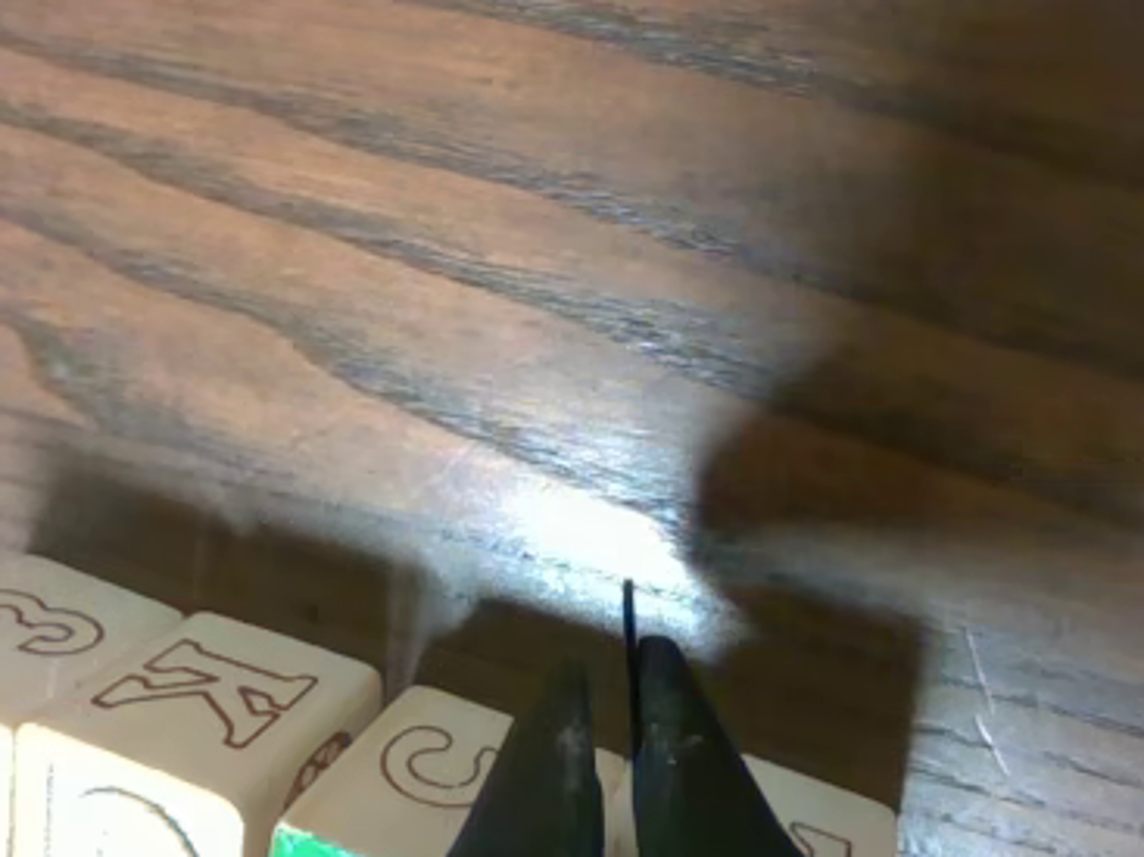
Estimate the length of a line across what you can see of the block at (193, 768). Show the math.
Actual size ≈ 3.3 cm
Edge pixels: (20, 768), (325, 768)
Apparent size = 325 - 20 = 305 px
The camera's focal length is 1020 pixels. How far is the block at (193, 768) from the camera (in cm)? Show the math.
Depth = focal length × actual size / apparent size = 1020 × 3.3 / 305 = 11.0 cm
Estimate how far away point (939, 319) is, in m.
0.102
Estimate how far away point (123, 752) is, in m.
0.107
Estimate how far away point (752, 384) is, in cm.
10.9
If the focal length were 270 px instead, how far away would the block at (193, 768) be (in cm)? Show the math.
Depth = focal length × actual size / apparent size = 270 × 3.3 / 305 = 2.9 cm
